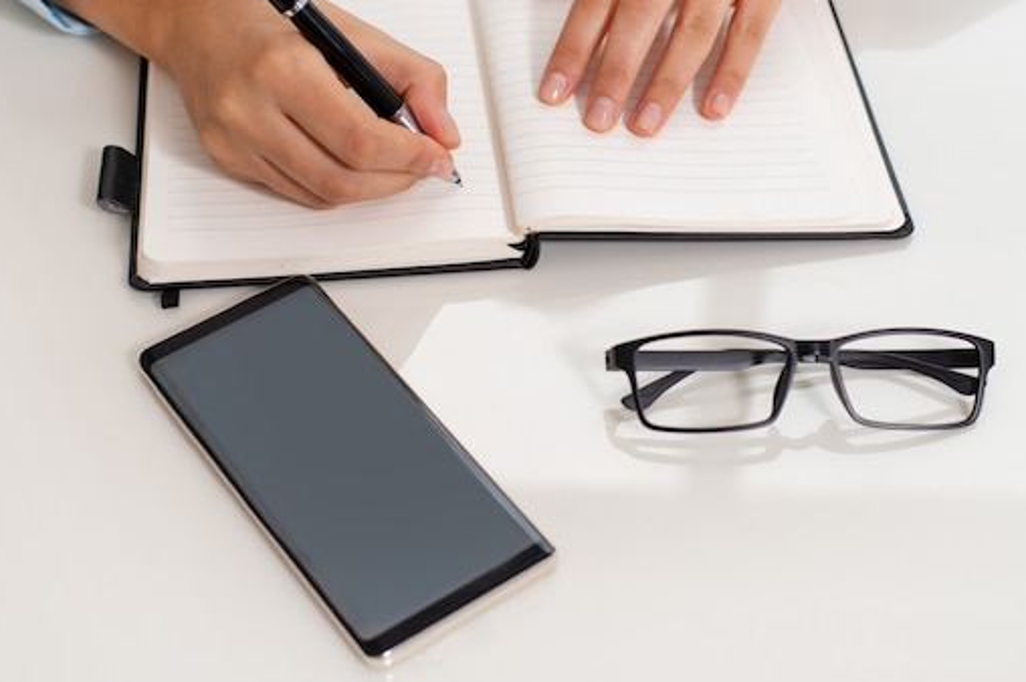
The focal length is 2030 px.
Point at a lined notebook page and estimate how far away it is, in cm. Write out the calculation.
Position in the image: (693, 158)
Edge pixels: (479, 25), (899, 210)
Size in pixels = sqrt((899 - 479)**2 + (210 - 25)**2) = 459 px
True size ~ 17.6 cm
Depth = focal length * true size / size in pixels = 2030 * 17.6 / 459 = 77.8 cm
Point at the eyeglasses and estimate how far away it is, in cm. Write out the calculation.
Position in the image: (768, 376)
Edge pixels: (606, 368), (986, 376)
Size in pixels = sqrt((986 - 606)**2 + (376 - 368)**2) = 380 px
True size ~ 13.6 cm
Depth = focal length * true size / size in pixels = 2030 * 13.6 / 380 = 72.7 cm
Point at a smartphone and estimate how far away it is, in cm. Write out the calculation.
Position in the image: (344, 469)
Edge pixels: (207, 319), (477, 606)
Size in pixels = sqrt((477 - 207)**2 + (606 - 319)**2) = 394 px
True size ~ 13.3 cm
Depth = focal length * true size / size in pixels = 2030 * 13.3 / 394 = 68.5 cm
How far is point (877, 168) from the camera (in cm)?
78.1
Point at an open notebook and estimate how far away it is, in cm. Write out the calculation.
Position in the image: (520, 136)
Edge pixels: (144, 136), (871, 118)
Size in pixels = sqrt((871 - 144)**2 + (136 - 118)**2) = 727 px
True size ~ 27.7 cm
Depth = focal length * true size / size in pixels = 2030 * 27.7 / 727 = 77.3 cm
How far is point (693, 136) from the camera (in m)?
0.786
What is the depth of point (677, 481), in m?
0.698
